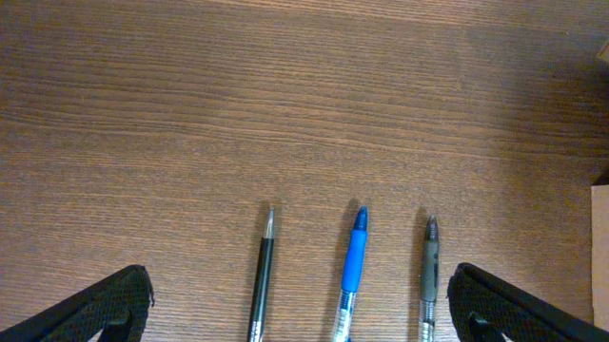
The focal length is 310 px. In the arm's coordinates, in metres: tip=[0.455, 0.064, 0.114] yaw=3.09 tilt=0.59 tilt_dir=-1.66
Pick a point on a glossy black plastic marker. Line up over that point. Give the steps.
Glossy black plastic marker: pixel (265, 255)
Where the gripper would land: (298, 242)
Offset right in the picture ≈ -0.023 m
Offset up in the picture ≈ -0.008 m
Picture right, in the arm's axes = (cos(yaw), sin(yaw)) = (cos(3.09), sin(3.09)) = (-0.999, 0.052)
Picture up, in the arm's axes = (-sin(yaw), cos(yaw)) = (-0.052, -0.999)
Move = offset right * picture right + offset up * picture up = -0.023 * (-0.999, 0.052) + (-0.008) * (-0.052, -0.999) = (0.023, 0.007) m
Goal = tip + move = (0.455, 0.064) + (0.023, 0.007) = (0.478, 0.071) m
Distance to move = sqrt(0.023^2 + 0.007^2) = 0.024 m
Lined up before the move (within 0.02 m)? 0.024 >= 0.02, so no
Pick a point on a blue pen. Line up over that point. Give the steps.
Blue pen: pixel (354, 261)
Where the gripper would land: (298, 242)
Offset right in the picture ≈ 0.038 m
Offset up in the picture ≈ -0.012 m
Picture right, in the arm's axes = (cos(yaw), sin(yaw)) = (cos(3.09), sin(3.09)) = (-0.999, 0.052)
Picture up, in the arm's axes = (-sin(yaw), cos(yaw)) = (-0.052, -0.999)
Move = offset right * picture right + offset up * picture up = 0.038 * (-0.999, 0.052) + (-0.012) * (-0.052, -0.999) = (-0.037, 0.014) m
Goal = tip + move = (0.455, 0.064) + (-0.037, 0.014) = (0.418, 0.078) m
Distance to move = sqrt((-0.037)^2 + 0.014^2) = 0.040 m
Lined up before the move (within 0.02 m)? 0.040 >= 0.02, so no
